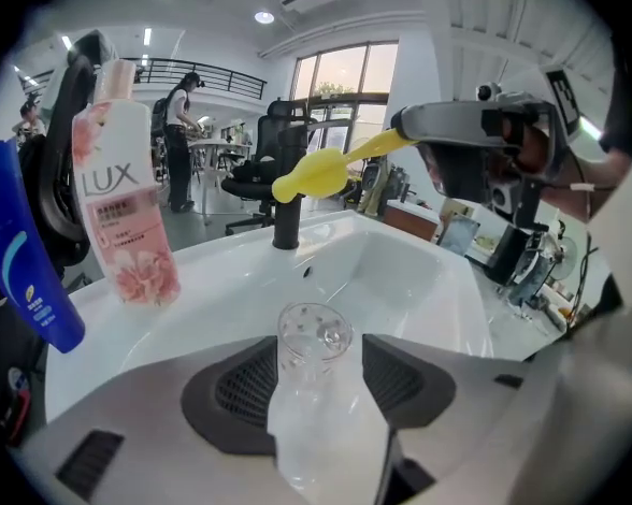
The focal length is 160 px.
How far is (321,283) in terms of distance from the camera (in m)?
0.305

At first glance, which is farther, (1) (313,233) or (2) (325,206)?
(2) (325,206)

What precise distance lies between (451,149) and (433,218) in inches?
47.61

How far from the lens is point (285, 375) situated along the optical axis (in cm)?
19.2

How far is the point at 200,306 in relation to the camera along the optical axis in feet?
0.466

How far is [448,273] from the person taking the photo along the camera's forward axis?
30.7cm

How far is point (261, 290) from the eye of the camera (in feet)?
0.648

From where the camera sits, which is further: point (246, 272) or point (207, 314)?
point (246, 272)

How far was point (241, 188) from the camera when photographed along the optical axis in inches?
37.05

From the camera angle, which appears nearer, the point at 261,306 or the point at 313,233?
the point at 261,306

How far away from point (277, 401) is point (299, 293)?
0.160 m

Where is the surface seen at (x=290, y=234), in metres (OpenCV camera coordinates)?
(-0.041, -0.029, 0.258)

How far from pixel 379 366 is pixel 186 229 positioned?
5.722ft

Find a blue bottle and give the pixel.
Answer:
(20, 251)

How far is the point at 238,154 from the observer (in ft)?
3.417

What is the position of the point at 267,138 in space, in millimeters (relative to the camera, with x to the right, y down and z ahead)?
(-418, -971, 1177)

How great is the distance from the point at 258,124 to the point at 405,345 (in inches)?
66.07

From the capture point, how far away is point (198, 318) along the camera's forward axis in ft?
0.439

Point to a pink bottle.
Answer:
[123,215]
